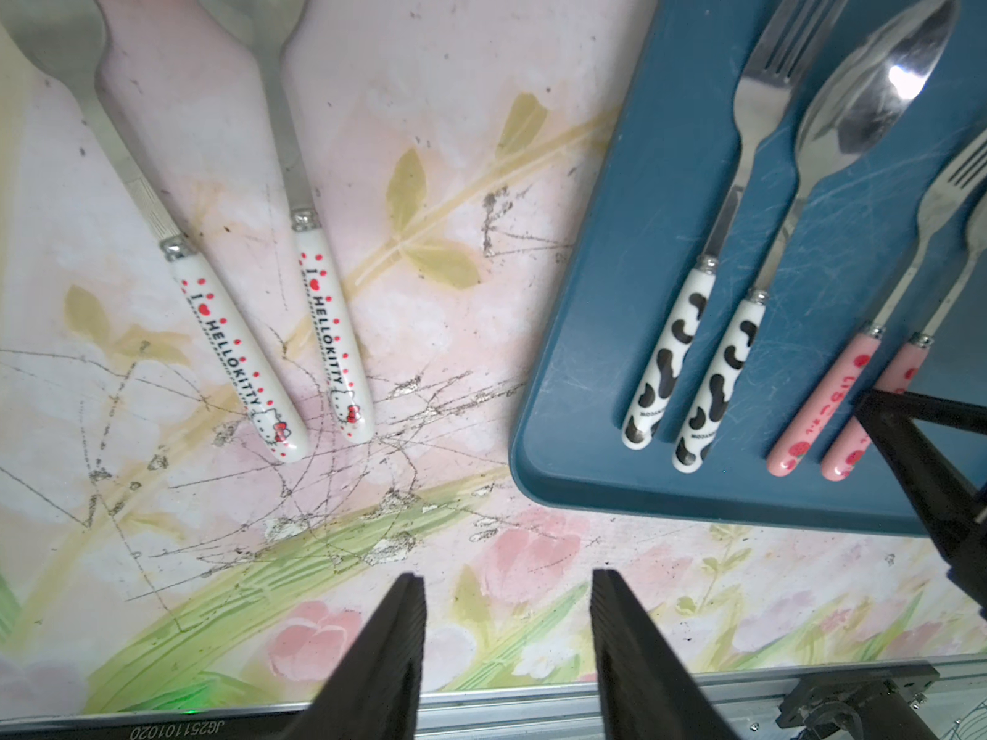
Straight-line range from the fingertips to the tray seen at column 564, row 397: 11cm.
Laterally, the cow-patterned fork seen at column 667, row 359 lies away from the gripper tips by 7cm right.
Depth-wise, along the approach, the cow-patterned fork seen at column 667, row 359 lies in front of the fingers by 10cm.
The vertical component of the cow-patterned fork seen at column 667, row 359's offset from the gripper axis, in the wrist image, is 1cm up.
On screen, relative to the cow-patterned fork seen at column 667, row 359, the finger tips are lower.
